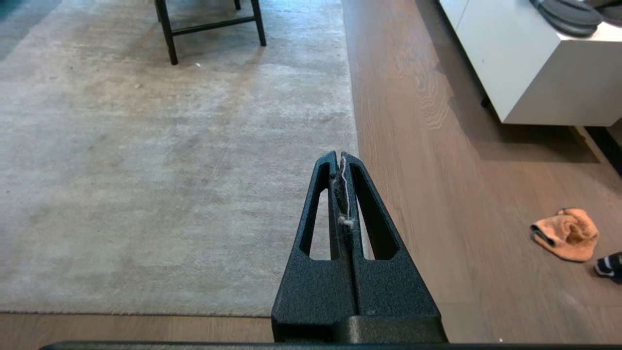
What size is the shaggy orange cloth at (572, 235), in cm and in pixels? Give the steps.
Physical span: about 14.1 cm
Edge pixels: (546, 248), (594, 225)
Span in pixels = sqrt((594 - 546)^2 + (248 - 225)^2) = 53 px
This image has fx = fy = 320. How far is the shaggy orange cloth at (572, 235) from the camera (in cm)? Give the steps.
Depth = focal length * physical span / span in pixels = 320 * 14.1 / 53 = 85.1 cm
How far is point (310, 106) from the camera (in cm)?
121.8
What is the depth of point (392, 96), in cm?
127.8
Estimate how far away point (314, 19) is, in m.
1.610
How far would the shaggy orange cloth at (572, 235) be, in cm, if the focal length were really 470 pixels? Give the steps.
Depth = focal length * physical span / span in pixels = 470 * 14.1 / 53 = 125.0 cm
